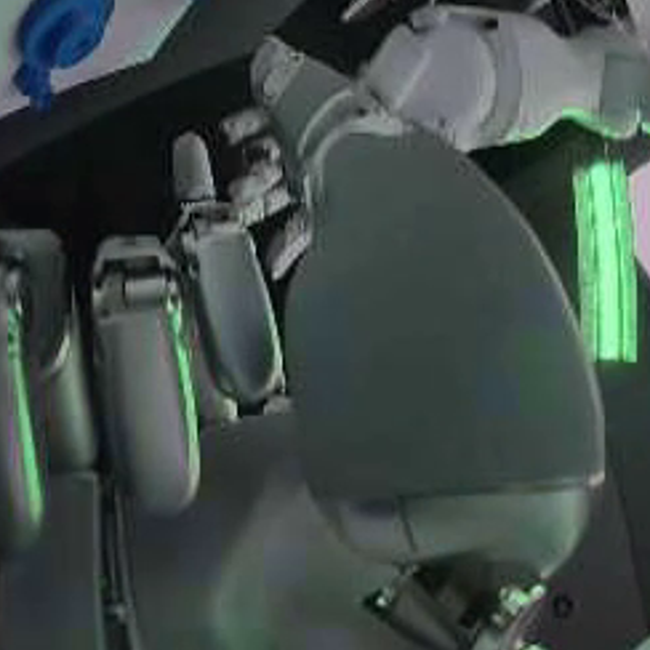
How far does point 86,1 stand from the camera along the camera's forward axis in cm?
12.7

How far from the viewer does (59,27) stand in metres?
0.128

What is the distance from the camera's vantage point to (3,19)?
100 millimetres

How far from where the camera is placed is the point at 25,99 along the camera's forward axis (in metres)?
0.170

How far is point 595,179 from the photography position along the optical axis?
0.647 metres
